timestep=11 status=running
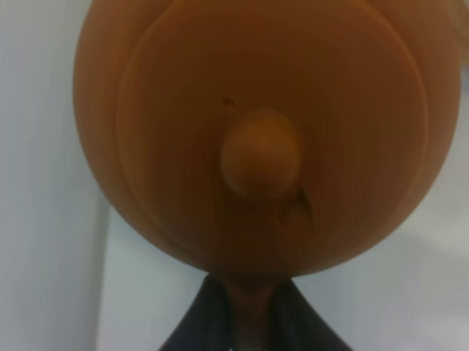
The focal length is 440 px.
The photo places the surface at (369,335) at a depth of 8.3 inches.
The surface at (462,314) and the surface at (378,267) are 1.5 inches apart.
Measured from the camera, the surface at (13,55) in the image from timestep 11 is 11.5 inches away.
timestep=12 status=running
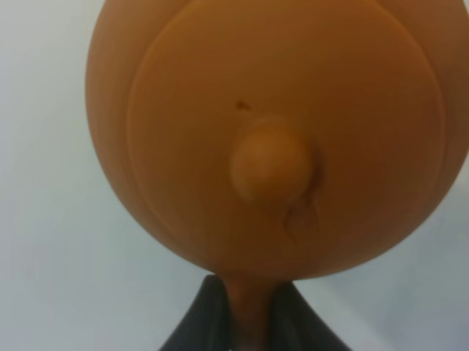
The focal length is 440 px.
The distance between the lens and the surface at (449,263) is 7.9 inches.
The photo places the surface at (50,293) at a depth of 9.6 inches.
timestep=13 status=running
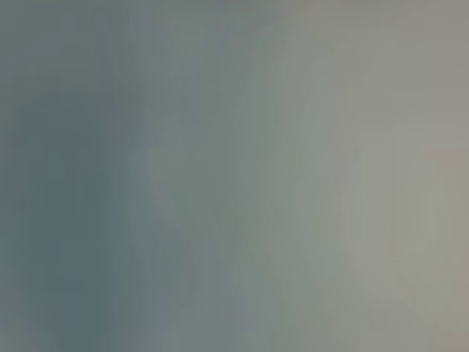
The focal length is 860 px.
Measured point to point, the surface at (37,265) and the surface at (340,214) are 4.6 inches apart.
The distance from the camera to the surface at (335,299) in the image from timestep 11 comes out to 8.7 inches.
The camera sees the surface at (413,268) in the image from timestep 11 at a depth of 7.8 inches.
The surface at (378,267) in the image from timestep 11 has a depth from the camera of 8.2 inches.
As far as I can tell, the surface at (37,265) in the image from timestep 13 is 13.0 inches from the camera.
